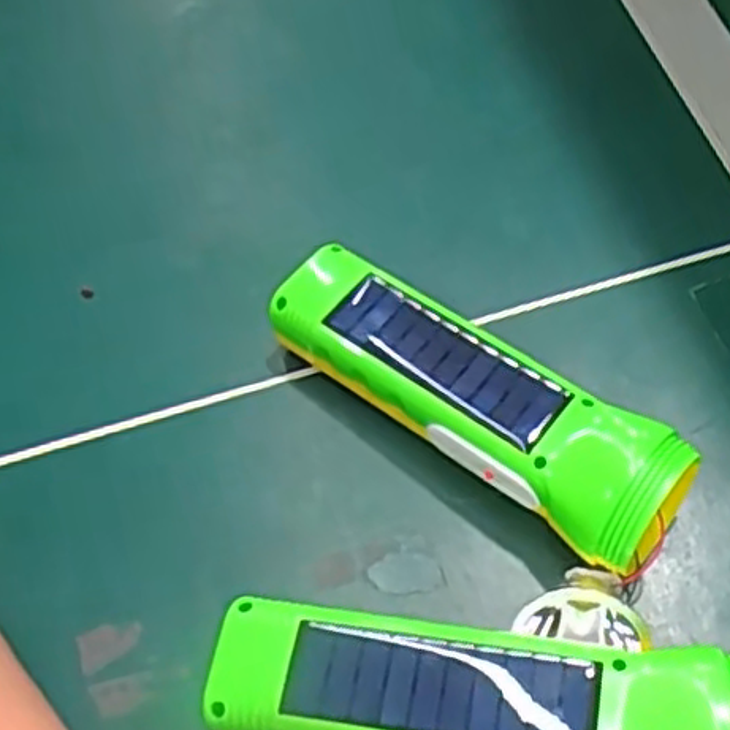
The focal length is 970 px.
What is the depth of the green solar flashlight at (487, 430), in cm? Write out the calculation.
Edges: (271, 298), (674, 522)
True size ~ 16.5 cm
Apparent size = sqrt((674 - 271)**2 + (522 - 298)**2) = 461 px
Depth = focal length * true size / apparent size = 970 * 16.5 / 461 = 34.7 cm
